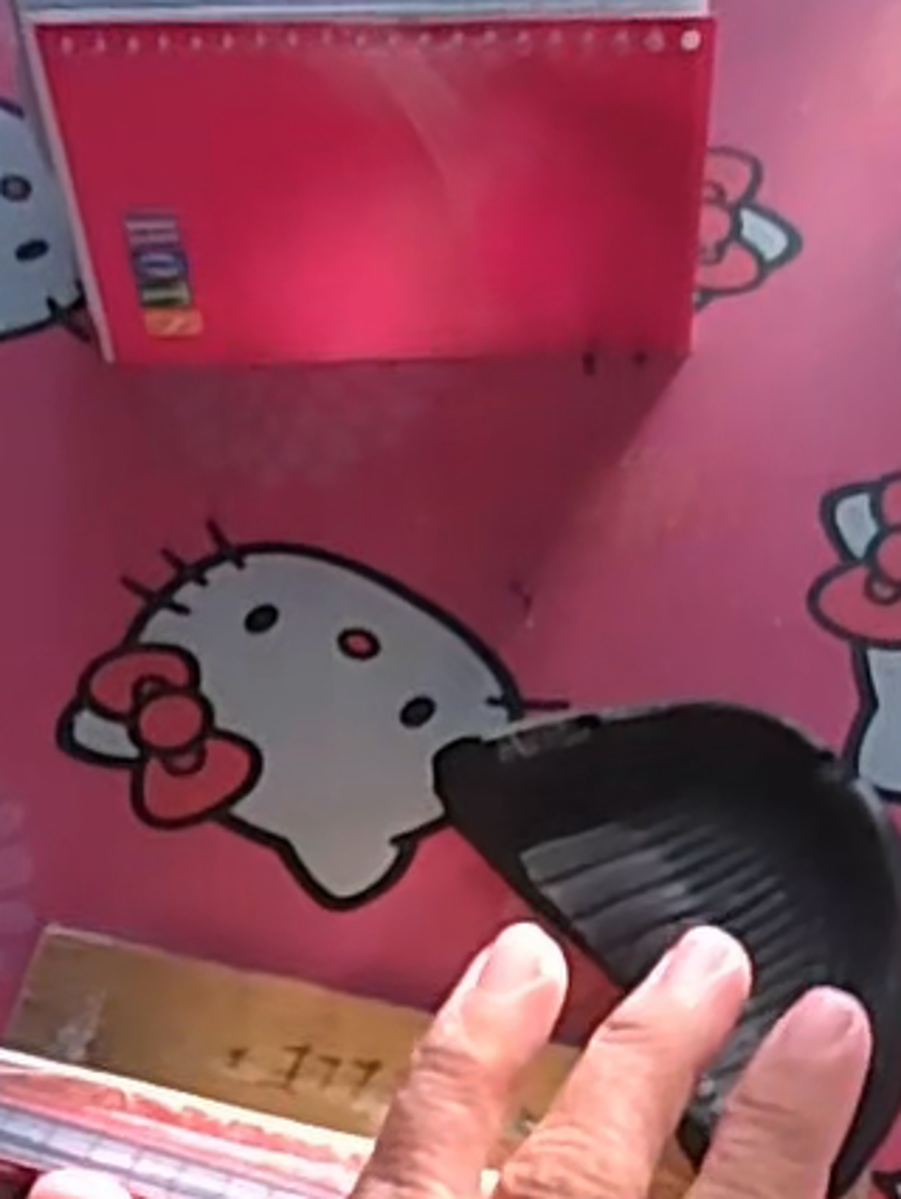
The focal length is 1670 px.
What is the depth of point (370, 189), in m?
0.348
